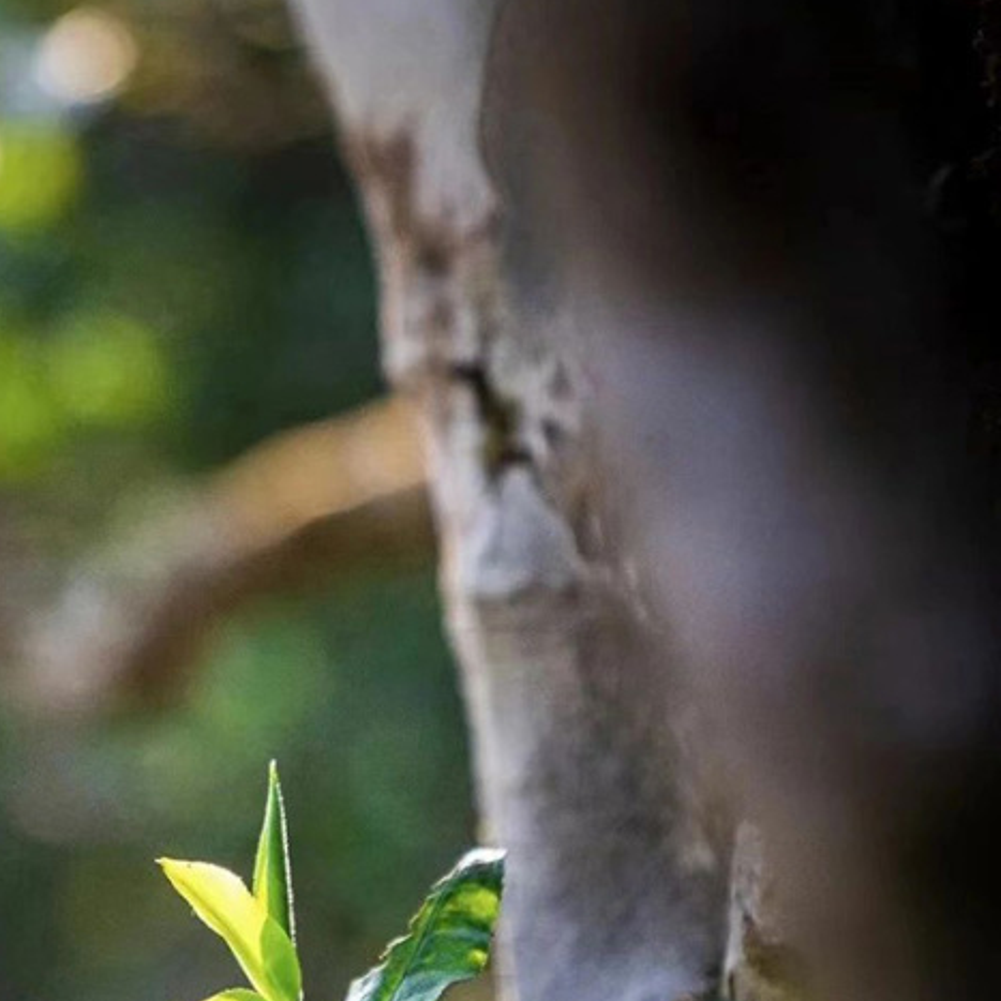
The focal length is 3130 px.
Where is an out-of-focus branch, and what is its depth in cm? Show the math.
Pixel: (234, 554)
Edges: (24, 686), (419, 442)
Size in pixels = √((419 - 24)² + (686 - 442)²) = 464 px
True size ≈ 15.6 cm
Distance = focal length · true size / size in pixels = 3130 · 15.6 / 464 = 105.2 cm
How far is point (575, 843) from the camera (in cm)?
50.9
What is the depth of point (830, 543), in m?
0.318
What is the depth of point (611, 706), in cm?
49.9
